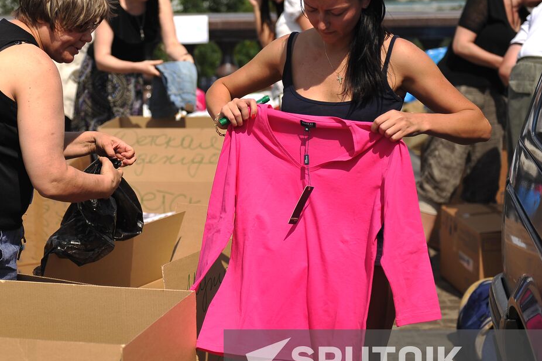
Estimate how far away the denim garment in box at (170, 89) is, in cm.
465.2
